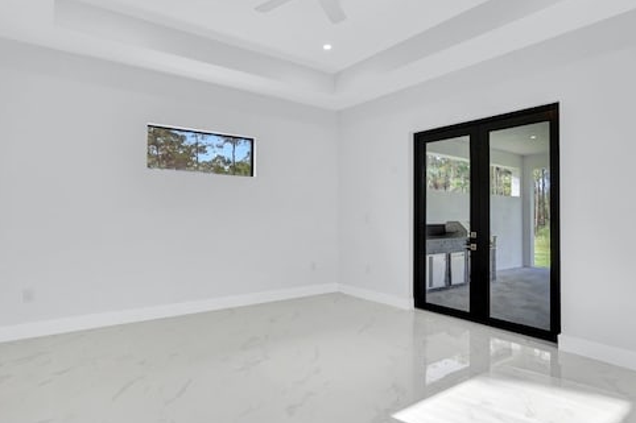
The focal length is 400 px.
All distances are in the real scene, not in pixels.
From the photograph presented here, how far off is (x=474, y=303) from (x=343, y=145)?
2979mm

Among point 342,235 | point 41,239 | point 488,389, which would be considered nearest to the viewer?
point 488,389

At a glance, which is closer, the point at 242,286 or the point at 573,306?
the point at 573,306

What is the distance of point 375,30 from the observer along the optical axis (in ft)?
13.9

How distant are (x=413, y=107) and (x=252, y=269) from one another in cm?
298

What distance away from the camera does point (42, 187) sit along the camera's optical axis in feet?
13.0

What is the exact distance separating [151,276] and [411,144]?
11.7ft

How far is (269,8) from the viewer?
3.34 m

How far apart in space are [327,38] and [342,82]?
100 cm

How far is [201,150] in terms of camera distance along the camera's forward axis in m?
5.04

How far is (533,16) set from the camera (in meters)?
3.34

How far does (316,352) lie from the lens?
354 cm

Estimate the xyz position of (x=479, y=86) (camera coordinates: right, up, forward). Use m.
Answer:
(1.75, 1.35, 4.36)

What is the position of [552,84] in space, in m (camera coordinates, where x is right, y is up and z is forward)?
(2.17, 1.18, 3.76)

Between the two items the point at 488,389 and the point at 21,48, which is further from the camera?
the point at 21,48

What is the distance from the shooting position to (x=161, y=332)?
13.3 ft

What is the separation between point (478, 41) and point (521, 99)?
735 mm

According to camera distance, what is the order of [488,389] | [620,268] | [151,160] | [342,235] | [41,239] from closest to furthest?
[488,389], [620,268], [41,239], [151,160], [342,235]

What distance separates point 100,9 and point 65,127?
1.22 metres

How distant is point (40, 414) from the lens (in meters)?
2.39

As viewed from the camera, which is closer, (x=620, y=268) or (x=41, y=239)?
(x=620, y=268)

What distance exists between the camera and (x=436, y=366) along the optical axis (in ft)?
10.5

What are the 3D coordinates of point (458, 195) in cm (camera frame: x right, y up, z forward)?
(167, 19, 477)
